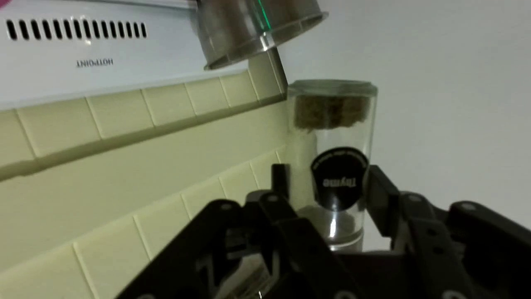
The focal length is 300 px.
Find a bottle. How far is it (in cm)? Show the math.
Pixel: (330, 104)
Edges: (286, 159), (367, 167)
Size in pixels = sqrt((367 - 286)^2 + (167 - 159)^2) = 81 px
Physical size ≈ 3.9 cm
Distance = focal length * physical size / size in pixels = 300 * 3.9 / 81 = 14.4 cm
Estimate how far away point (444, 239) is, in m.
0.09
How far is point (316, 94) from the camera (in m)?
0.13
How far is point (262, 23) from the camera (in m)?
0.33
